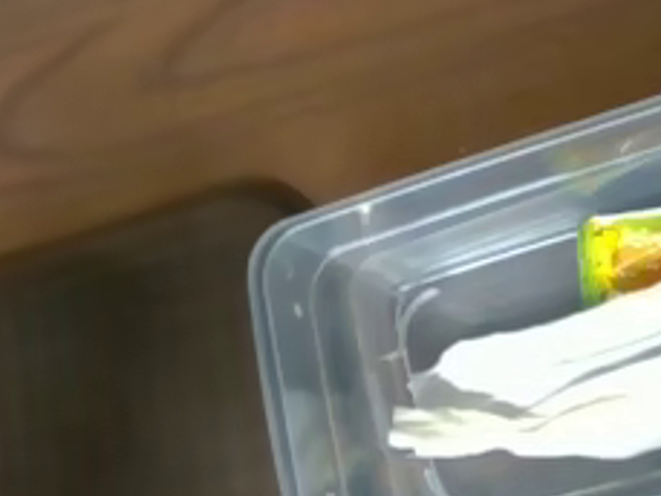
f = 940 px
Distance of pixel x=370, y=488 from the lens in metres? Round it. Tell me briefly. I'd estimate 0.39 metres.
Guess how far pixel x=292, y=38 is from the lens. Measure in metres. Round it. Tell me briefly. I'd estimate 0.49 metres.
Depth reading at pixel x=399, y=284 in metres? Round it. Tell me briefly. That's 0.42 metres.
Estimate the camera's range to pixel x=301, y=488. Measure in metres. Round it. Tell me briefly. Roughly 0.35 metres from the viewpoint.
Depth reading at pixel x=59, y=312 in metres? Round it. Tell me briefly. Pixel x=59, y=312 sits about 0.52 metres away.
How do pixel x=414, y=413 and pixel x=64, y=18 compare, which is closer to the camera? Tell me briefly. The nearer one is pixel x=414, y=413.
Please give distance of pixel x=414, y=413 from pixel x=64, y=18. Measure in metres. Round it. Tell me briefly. ~0.31 metres
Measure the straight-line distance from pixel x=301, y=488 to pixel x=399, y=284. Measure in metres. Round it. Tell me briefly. roughly 0.11 metres
